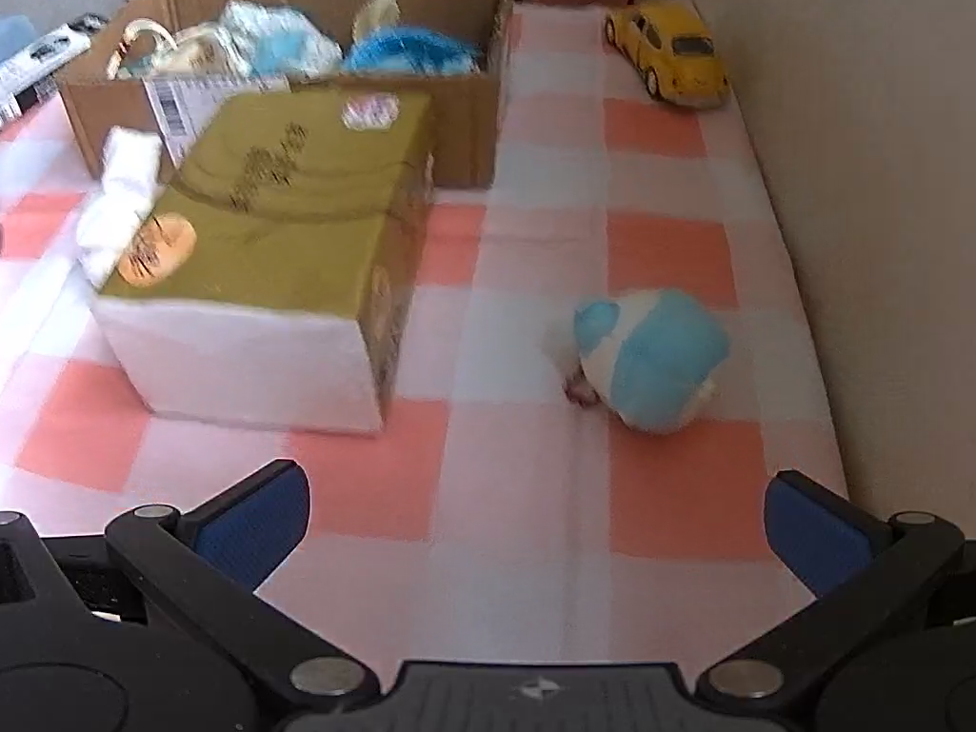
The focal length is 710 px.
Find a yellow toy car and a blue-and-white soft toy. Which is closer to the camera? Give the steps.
Yellow toy car: pixel (661, 38), depth ≈ 39.5 cm
Blue-and-white soft toy: pixel (650, 347), depth ≈ 21.9 cm
Depths: 21.9 < 39.5
Closer to the camera: blue-and-white soft toy
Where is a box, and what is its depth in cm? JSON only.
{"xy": [259, 296], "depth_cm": 19.8}
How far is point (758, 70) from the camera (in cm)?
37.5
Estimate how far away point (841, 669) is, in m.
0.056
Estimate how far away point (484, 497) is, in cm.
22.0
